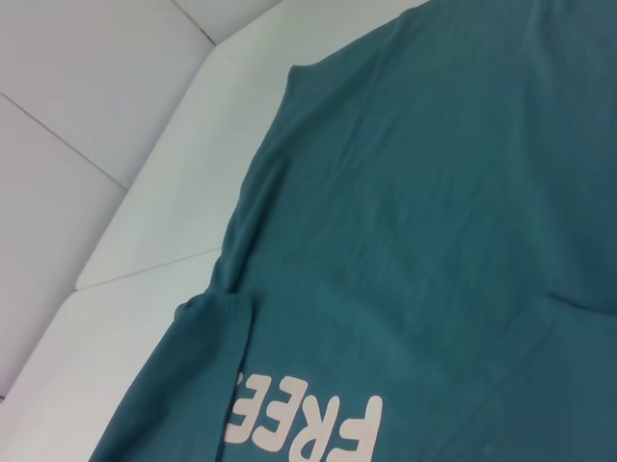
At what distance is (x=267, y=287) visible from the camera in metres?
0.53

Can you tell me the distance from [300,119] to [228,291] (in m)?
0.25

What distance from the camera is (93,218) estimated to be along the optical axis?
3.171ft

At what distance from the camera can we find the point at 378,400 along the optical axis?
36.1cm

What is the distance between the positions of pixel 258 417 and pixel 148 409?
0.447ft

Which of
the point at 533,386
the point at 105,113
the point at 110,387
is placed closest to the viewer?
the point at 533,386

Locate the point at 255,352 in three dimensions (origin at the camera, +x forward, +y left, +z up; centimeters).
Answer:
(48.0, 4.8, -9.9)

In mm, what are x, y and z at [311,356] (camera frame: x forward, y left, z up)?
(428, 2, -91)

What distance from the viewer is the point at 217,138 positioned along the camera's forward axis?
88.0 centimetres

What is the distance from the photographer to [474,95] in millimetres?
488

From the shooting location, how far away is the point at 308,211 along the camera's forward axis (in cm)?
55.8

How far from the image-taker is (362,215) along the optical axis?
49.1cm

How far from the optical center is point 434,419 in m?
0.33

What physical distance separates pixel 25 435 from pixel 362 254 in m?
0.49

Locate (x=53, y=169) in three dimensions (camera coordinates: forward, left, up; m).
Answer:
(0.929, 0.412, 0.099)

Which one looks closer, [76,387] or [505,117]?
[505,117]

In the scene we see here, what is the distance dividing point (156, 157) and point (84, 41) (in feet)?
0.74

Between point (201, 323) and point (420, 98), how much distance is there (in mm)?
289

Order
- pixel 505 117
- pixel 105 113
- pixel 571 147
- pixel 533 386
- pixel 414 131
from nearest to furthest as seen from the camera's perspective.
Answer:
pixel 533 386 < pixel 571 147 < pixel 505 117 < pixel 414 131 < pixel 105 113

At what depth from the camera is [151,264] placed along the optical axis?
0.76 metres

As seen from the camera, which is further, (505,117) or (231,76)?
(231,76)

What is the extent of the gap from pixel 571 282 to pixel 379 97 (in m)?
0.34

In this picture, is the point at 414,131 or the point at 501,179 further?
the point at 414,131
